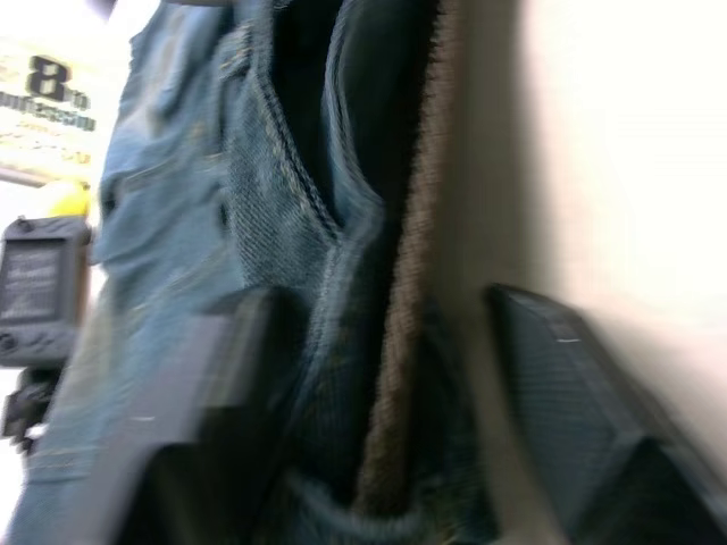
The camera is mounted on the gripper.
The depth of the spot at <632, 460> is six centimetres.
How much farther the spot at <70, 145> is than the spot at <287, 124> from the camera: fifty-eight centimetres.
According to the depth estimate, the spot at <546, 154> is ten centimetres from the camera.
